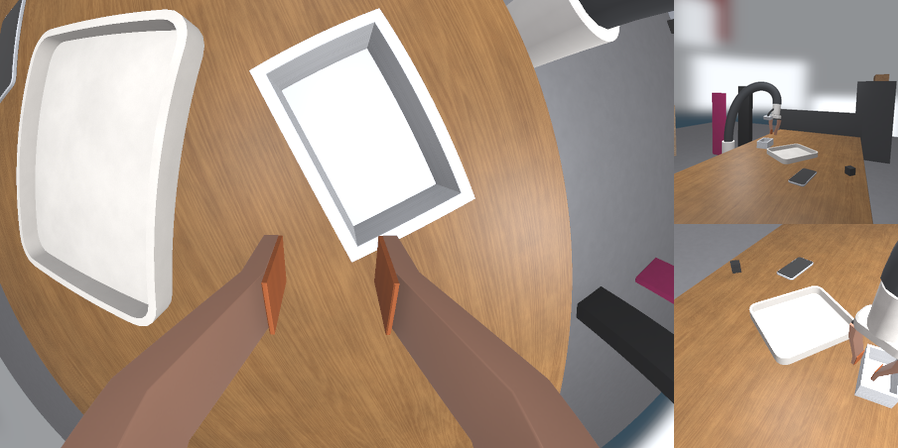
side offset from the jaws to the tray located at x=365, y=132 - 2.2 cm right.
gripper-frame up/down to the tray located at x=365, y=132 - 4.3 cm up.
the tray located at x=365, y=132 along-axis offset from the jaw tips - 8.5 cm.
